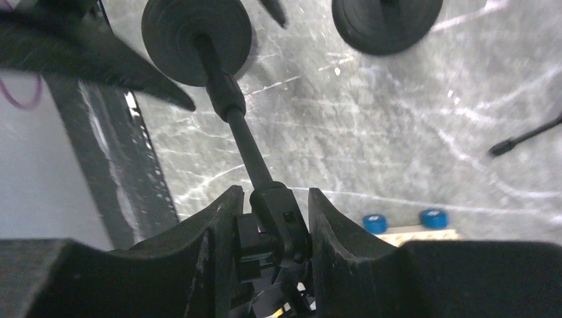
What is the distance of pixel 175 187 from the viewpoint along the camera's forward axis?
0.385 m

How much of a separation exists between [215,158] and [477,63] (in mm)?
313

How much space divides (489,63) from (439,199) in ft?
0.497

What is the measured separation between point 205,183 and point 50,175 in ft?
0.805

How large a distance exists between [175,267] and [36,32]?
114mm

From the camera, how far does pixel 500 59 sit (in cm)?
29.1

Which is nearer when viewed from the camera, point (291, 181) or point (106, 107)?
point (291, 181)

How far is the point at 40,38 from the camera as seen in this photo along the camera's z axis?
0.366 feet

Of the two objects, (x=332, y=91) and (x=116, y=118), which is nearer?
(x=332, y=91)

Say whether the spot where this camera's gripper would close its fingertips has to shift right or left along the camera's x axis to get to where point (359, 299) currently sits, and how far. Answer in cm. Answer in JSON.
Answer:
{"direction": "right", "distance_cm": 1.9}

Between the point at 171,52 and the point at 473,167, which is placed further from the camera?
the point at 473,167

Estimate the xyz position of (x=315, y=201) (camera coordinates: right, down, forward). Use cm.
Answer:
(1.2, 1.8, 12.1)

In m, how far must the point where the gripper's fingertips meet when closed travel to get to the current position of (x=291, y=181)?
0.205

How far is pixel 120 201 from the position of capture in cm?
40.1

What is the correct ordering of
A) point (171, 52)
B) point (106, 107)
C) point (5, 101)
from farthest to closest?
1. point (5, 101)
2. point (106, 107)
3. point (171, 52)

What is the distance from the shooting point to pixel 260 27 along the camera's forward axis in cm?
33.1

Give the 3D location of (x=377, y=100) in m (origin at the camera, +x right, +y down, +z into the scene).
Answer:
(0.101, -0.064, 0.320)

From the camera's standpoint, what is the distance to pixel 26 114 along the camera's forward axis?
1.337ft

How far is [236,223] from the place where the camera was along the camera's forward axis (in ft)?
0.407

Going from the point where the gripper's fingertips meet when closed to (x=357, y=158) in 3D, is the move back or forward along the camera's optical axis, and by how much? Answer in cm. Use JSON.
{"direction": "forward", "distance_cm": 18.4}

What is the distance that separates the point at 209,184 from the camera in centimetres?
37.5

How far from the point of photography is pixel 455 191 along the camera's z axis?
1.047 feet

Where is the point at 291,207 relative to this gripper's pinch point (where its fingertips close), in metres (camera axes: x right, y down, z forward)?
(0.008, 0.005, -0.013)

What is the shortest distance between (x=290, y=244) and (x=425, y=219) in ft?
0.812

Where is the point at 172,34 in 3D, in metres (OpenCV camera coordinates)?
(-0.111, -0.121, 0.279)

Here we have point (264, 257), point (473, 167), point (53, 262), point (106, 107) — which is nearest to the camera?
point (53, 262)

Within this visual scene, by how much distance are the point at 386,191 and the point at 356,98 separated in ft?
0.368
